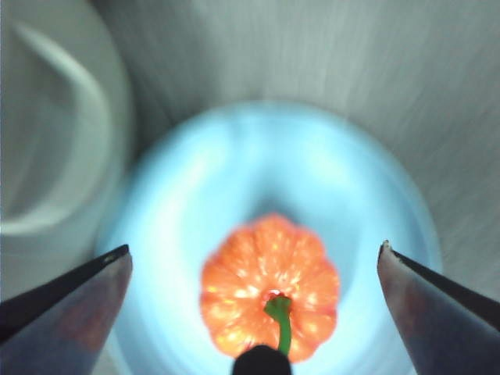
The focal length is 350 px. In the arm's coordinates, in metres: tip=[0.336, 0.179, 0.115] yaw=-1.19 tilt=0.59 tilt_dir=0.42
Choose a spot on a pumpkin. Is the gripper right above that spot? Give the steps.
Pumpkin: pixel (271, 285)
Going straight down, the gripper lands at: (257, 256)
Gap right in the image ≈ 0.006 m
Gap up in the image ≈ -0.013 m
Image right, in the arm's axes = (cos(yaw), sin(yaw)) = (cos(-1.19), sin(-1.19)) = (0.372, -0.928)
Image up, in the arm's axes = (-sin(yaw), cos(yaw)) = (0.928, 0.372)
Move = gap right · image right + gap up · image up = 0.006 · (0.372, -0.928) + (-0.013) · (0.928, 0.372) = (-0.010, -0.010) m
New position = tip + move = (0.336, 0.179) + (-0.010, -0.010) = (0.326, 0.169) m
Distance to move = √((-0.010)² + (-0.010)²) = 0.014 m
Lined up (within 0.02 m)? 0.014 < 0.02, so yes
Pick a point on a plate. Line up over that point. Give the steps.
Plate: pixel (367, 203)
Going straight down, the gripper lands at: (257, 256)
Gap right in the image ≈ 0.070 m
Gap up in the image ≈ 0.035 m
Image right, in the arm's axes = (cos(yaw), sin(yaw)) = (cos(-1.19), sin(-1.19)) = (0.372, -0.928)
Image up, in the arm's axes = (-sin(yaw), cos(yaw)) = (0.928, 0.372)
Move = gap right · image right + gap up · image up = 0.070 · (0.372, -0.928) + 0.035 · (0.928, 0.372) = (0.059, -0.052) m
New position = tip + move = (0.336, 0.179) + (0.059, -0.052) = (0.395, 0.127) m
Distance to move = √(0.059² + (-0.052)²) = 0.079 m
Already lined up (within 0.02 m)? 0.079 ≥ 0.02, so no
